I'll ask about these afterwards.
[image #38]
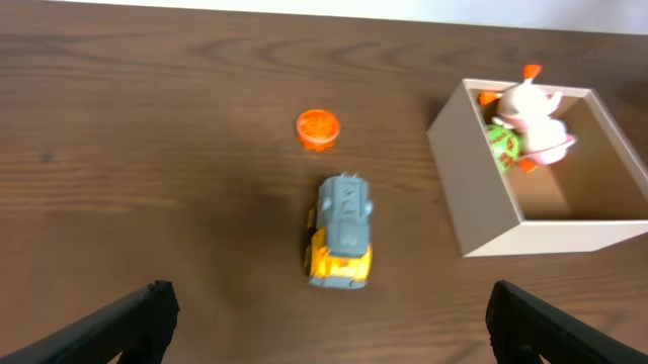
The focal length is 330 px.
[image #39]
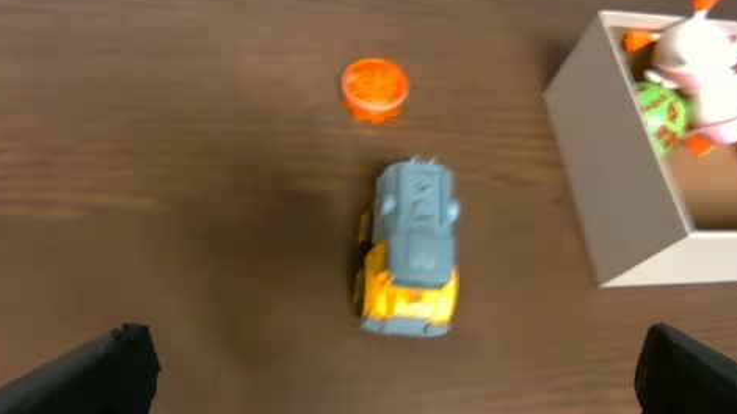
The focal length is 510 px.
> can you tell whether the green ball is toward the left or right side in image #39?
right
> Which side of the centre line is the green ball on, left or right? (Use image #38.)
right
